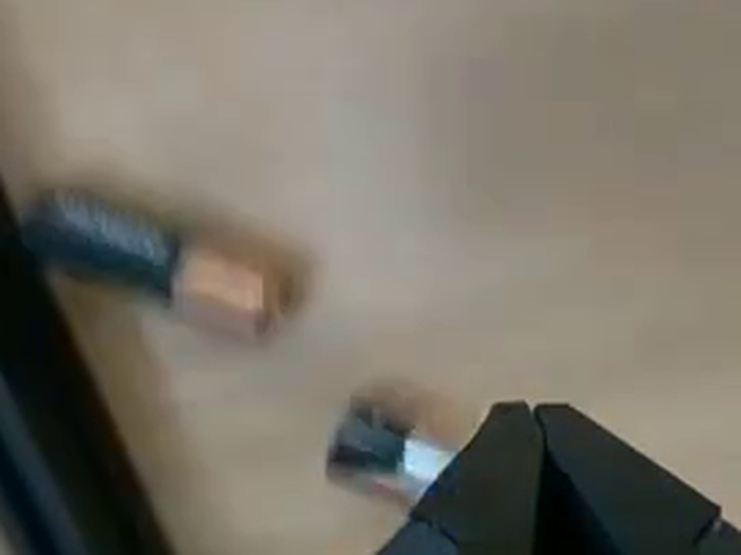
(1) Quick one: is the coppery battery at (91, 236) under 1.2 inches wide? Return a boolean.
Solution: true
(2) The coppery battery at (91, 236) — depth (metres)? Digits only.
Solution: 0.166
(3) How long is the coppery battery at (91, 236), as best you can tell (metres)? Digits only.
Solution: 0.052
